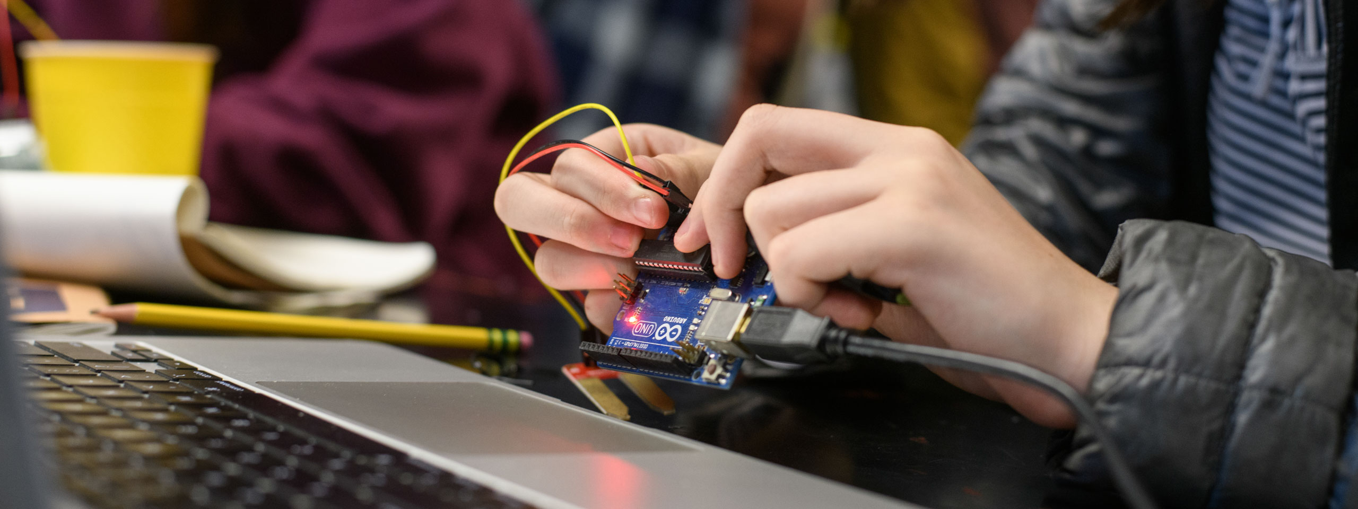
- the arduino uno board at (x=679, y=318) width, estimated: 4.9 cm
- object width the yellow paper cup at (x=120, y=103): 7.5 cm
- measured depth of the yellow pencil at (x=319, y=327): 34.9 cm
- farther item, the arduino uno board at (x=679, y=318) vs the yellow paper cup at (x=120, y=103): The yellow paper cup
